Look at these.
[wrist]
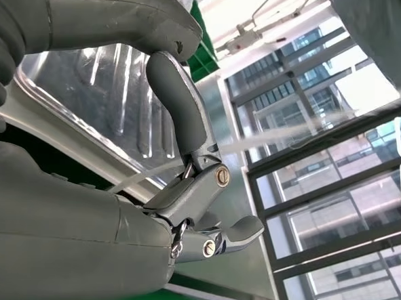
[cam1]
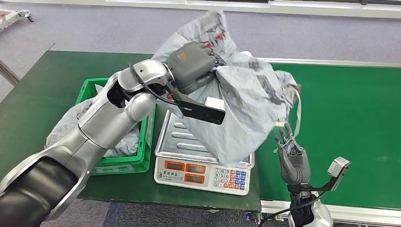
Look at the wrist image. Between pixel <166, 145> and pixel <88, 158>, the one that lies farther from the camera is pixel <166, 145>.
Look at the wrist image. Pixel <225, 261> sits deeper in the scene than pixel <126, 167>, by 280 millimetres.
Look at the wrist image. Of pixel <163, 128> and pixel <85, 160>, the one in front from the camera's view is pixel <85, 160>.
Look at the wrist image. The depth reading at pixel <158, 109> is 386 millimetres.
